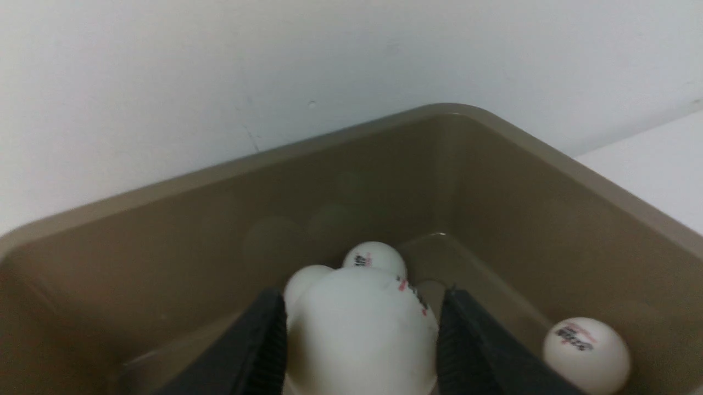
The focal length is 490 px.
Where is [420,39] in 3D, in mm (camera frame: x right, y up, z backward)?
(43, 106, -319)

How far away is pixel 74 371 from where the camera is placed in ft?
0.818

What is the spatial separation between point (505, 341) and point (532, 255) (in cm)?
23.4

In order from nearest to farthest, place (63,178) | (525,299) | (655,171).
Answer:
(63,178)
(525,299)
(655,171)

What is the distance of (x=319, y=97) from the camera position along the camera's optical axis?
0.304m

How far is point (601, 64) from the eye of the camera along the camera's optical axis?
428 millimetres

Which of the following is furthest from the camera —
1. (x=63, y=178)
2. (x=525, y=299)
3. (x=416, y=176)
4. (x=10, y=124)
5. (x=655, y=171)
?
(x=655, y=171)

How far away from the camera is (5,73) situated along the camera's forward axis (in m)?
0.217

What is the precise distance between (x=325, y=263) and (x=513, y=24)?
21.3 cm

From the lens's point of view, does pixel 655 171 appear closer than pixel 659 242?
No

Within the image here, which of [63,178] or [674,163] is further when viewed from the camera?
[674,163]

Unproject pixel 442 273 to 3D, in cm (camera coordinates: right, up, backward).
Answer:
(6.1, -4.8, -33.9)

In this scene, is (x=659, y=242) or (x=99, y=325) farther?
(x=99, y=325)

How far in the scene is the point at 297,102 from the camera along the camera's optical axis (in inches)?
11.72

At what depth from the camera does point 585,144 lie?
48.1cm

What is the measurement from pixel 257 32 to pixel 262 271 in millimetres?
143

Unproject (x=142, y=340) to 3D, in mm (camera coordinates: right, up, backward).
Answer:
(-122, -80, -289)

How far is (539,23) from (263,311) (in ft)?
1.118

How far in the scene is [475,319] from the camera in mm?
99

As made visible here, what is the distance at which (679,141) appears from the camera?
477 millimetres

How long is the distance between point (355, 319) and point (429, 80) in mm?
258

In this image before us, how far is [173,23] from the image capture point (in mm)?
242

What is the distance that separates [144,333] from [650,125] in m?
0.511
